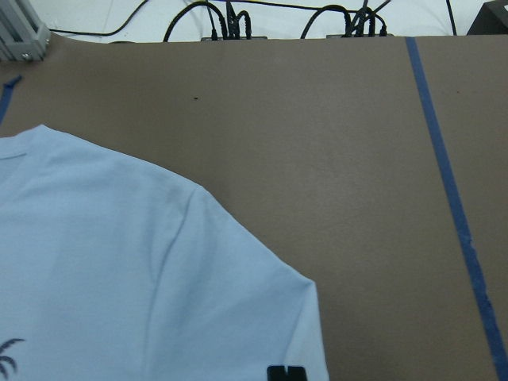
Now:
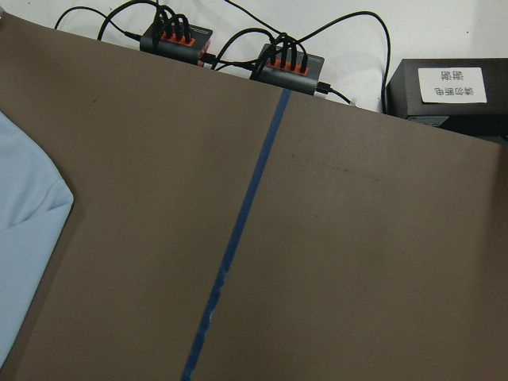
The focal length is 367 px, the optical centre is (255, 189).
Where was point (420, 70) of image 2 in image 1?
[505, 7]
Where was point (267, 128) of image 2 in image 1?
[412, 74]
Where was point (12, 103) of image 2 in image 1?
[86, 126]
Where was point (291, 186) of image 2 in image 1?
[477, 121]
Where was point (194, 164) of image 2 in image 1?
[352, 130]
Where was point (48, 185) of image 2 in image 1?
[174, 204]
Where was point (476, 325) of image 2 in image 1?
out of view
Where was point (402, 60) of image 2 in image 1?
[484, 4]
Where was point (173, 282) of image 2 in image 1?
[408, 273]
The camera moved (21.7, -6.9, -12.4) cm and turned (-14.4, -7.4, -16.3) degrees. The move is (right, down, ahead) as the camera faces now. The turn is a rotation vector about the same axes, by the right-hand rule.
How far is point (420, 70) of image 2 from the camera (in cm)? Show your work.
In image 1: (505, 7)
Lens distortion: small
With the camera's turn undone = (505, 7) rotated by (14.4, 7.4, 16.3) degrees = (703, -44)
Parallax in x = 703 - 420 = 283 px
Pixels from centre = 703 - 255 = 448 px
Depth = (focal length * move right - pixels from centre * move ahead) / parallax = (367 * 21.7 - 448 * (-12.4)) / 283 = (7963.9 - (-5555.2)) / 283 = 13519.1 / 283 = 47.8 cm
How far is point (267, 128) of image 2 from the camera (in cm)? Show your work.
In image 1: (412, 74)
Lens distortion: small
With the camera's turn undone = (412, 74) rotated by (14.4, 7.4, 16.3) degrees = (539, 18)
Parallax in x = 539 - 267 = 272 px
Pixels from centre = 539 - 255 = 284 px
Depth = (focal length * move right - pixels from centre * move ahead) / parallax = (367 * 21.7 - 284 * (-12.4)) / 272 = (7963.9 - (-3521.6)) / 272 = 11485.5 / 272 = 42.2 cm
